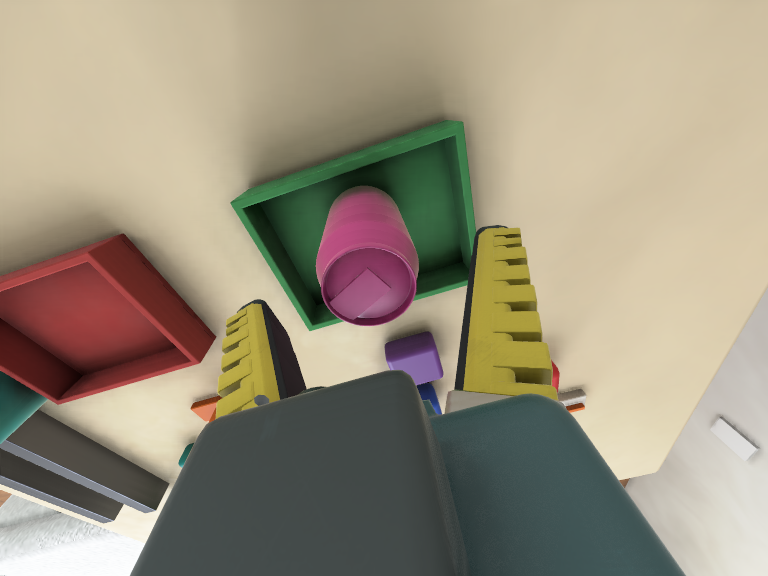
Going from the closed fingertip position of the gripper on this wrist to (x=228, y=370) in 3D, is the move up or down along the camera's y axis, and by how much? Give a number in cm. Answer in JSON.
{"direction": "down", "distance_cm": 3.1}

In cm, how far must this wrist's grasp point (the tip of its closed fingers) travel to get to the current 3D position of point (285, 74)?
12.2

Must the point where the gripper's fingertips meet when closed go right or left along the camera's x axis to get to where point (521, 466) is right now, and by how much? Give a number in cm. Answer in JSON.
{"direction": "right", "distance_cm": 2.6}

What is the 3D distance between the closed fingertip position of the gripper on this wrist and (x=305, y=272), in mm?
81

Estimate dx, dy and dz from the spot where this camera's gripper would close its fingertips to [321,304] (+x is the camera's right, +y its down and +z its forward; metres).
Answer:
(-0.045, 0.014, 0.076)

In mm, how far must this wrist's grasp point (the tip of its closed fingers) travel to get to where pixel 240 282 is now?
124

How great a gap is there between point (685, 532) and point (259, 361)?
348.6 centimetres

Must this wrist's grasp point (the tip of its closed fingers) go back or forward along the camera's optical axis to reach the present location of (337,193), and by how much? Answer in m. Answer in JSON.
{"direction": "forward", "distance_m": 0.032}

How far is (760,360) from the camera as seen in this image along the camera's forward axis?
1.248 m

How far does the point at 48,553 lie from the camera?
89.1 cm

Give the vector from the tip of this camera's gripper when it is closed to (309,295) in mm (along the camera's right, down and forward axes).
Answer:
(-52, 6, 68)

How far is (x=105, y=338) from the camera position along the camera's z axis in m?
0.220

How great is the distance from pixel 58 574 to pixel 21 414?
1530mm

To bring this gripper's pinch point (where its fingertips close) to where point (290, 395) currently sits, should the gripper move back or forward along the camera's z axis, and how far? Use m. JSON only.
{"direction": "back", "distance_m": 0.056}

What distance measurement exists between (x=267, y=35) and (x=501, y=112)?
0.132 m

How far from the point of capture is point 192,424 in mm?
298

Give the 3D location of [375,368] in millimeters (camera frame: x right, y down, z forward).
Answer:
(-9, 81, 274)

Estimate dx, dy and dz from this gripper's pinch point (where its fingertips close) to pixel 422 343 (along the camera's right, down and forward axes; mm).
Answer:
(39, 49, 95)

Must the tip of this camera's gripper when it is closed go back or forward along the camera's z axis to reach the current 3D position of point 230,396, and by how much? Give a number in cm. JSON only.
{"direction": "back", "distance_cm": 5.6}

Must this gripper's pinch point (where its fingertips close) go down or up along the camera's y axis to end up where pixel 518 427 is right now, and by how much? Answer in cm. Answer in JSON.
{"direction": "down", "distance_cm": 2.3}
